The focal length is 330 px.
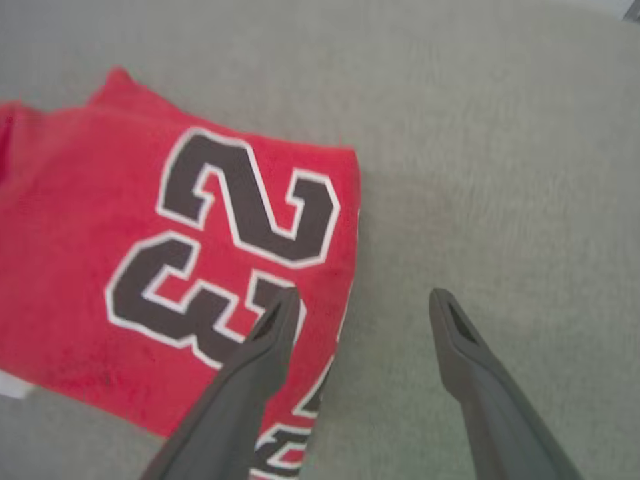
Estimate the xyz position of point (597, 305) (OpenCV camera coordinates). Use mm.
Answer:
(148, 35, 158)

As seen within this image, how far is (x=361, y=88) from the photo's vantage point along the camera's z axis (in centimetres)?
21.0

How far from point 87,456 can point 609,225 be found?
0.303 m

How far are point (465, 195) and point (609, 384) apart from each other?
4.79 inches

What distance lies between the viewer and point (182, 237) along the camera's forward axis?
157 mm

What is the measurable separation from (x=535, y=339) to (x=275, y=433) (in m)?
0.133

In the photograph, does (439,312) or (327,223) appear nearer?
(439,312)

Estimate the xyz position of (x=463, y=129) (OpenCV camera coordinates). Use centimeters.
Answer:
(8.9, -6.9, 19.6)

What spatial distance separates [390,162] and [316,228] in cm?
7.6

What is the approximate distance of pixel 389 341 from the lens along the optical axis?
163 mm

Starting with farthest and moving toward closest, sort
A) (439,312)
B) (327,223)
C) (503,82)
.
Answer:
(503,82) → (327,223) → (439,312)

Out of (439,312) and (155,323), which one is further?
(155,323)

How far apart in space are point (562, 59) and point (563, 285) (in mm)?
172

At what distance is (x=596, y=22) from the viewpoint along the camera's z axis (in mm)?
233

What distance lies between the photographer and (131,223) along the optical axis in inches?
6.29

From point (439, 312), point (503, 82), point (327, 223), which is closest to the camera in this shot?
point (439, 312)

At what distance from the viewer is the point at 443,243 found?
6.88 inches

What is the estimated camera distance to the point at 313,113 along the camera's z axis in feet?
0.674

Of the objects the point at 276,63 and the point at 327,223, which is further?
the point at 276,63

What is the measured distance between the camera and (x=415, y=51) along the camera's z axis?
221 mm

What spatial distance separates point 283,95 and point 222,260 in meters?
0.119

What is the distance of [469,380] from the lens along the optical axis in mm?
74

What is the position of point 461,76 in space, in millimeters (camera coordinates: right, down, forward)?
(95, -111, 211)
